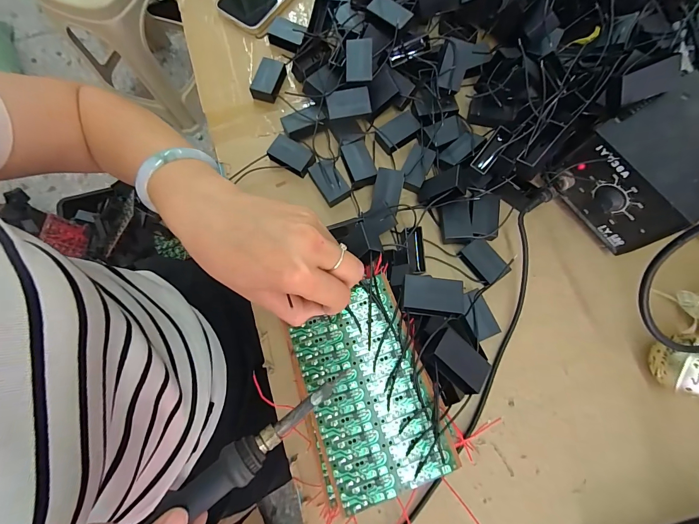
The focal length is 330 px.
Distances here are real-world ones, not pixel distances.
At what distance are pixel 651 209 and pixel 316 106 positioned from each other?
34.7cm

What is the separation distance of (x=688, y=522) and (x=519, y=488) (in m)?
0.150

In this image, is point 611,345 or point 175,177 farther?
point 611,345

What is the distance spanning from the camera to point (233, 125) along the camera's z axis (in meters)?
0.401

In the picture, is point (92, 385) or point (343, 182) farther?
point (343, 182)

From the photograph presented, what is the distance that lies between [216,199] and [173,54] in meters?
1.505

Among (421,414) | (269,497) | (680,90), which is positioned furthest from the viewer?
(269,497)

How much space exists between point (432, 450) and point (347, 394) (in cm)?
7.6

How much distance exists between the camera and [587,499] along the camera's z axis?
12.02 inches

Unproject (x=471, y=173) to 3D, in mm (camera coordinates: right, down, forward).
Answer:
(131, -95, 357)

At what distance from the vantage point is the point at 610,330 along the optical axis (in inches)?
13.47

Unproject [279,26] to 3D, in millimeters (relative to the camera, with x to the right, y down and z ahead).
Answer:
(-87, -294, 413)

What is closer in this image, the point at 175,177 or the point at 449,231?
the point at 175,177

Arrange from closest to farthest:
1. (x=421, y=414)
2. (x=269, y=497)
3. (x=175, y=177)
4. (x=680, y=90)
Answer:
(x=175, y=177) < (x=421, y=414) < (x=680, y=90) < (x=269, y=497)

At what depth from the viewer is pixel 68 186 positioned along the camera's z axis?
1.244 m

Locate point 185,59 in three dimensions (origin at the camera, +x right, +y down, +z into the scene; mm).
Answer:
(-676, -834, 1366)

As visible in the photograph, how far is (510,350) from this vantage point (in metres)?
0.337

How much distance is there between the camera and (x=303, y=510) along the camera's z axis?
1.000 feet

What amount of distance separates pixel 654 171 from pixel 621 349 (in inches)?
6.94

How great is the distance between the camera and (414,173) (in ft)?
1.207

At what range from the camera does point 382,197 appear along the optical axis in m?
0.372

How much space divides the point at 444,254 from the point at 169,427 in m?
0.325

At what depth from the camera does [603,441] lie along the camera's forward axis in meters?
0.319
